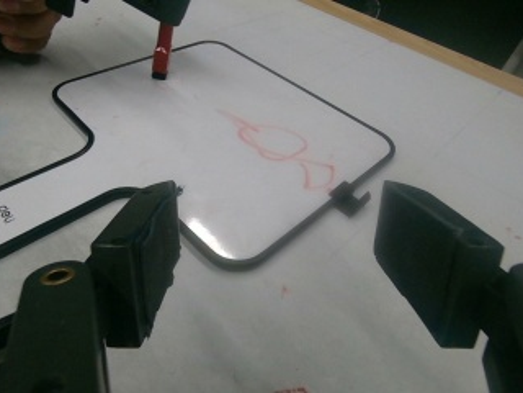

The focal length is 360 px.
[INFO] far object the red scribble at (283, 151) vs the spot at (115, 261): the red scribble at (283, 151)
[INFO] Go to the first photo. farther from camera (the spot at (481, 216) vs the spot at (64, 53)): the spot at (64, 53)
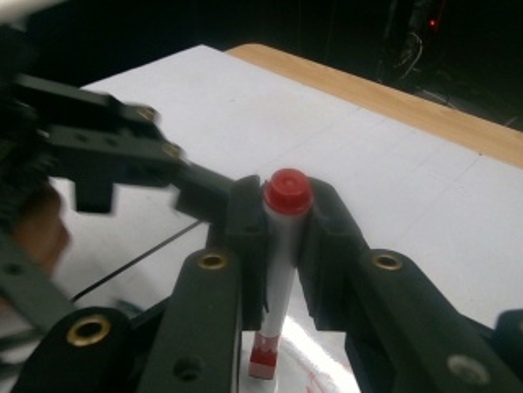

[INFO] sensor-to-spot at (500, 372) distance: 4.8 centimeters
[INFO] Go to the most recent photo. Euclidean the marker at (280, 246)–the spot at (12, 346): 7.1 centimeters
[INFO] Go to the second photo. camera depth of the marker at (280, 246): 9.1 centimeters
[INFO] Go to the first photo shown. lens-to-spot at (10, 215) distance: 17.2 centimeters
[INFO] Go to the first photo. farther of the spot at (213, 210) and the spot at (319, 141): the spot at (319, 141)
